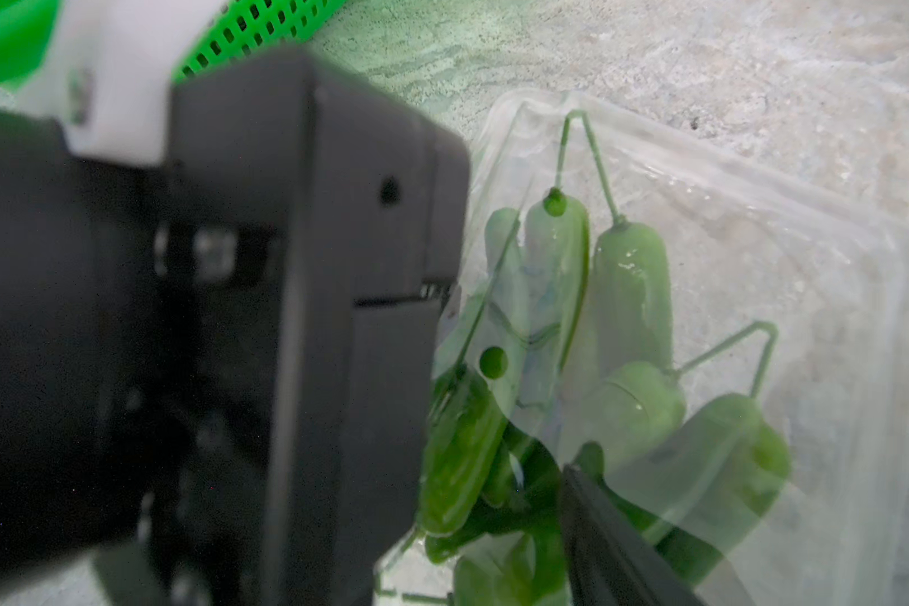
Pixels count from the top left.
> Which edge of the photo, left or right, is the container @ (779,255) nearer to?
right
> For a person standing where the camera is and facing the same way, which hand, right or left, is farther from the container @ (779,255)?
left
